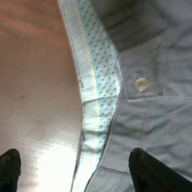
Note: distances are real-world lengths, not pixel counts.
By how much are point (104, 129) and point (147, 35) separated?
12.5 centimetres

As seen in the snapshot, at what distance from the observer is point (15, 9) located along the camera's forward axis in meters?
0.190

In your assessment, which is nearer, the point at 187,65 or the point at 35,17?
the point at 35,17

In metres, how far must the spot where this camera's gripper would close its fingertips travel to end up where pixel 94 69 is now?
0.131

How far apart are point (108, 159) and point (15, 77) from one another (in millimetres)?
152

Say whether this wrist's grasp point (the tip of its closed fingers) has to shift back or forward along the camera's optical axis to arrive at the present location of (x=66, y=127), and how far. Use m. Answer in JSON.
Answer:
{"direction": "forward", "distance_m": 0.124}

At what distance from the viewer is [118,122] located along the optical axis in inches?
8.56

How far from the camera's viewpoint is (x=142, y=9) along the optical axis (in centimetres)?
21.0

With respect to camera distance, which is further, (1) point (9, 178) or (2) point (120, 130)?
(2) point (120, 130)

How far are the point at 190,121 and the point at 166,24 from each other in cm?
12.1

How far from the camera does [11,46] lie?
19.5 cm

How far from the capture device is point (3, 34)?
0.191 meters

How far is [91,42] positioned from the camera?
0.204m

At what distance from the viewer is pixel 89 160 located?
0.720 feet

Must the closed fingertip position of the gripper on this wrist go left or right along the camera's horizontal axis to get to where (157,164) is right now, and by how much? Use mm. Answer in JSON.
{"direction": "right", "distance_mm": 38}

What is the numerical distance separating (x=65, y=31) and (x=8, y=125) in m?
0.135

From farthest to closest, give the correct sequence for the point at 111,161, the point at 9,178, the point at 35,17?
the point at 111,161, the point at 35,17, the point at 9,178

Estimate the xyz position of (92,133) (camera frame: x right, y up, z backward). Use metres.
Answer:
(-0.005, -0.046, -0.218)

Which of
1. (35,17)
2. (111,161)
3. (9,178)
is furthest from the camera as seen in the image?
(111,161)

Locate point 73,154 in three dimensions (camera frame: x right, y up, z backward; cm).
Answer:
(-2.9, -7.7, -22.3)

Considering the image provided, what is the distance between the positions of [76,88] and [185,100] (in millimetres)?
133

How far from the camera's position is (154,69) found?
21.9 centimetres

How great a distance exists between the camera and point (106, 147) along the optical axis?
8.55 inches

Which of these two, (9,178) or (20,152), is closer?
(9,178)

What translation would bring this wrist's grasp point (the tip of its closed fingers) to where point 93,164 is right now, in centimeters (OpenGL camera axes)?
(0.9, -5.2, -12.5)

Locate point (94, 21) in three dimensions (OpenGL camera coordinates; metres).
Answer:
(-0.003, 0.088, -0.203)
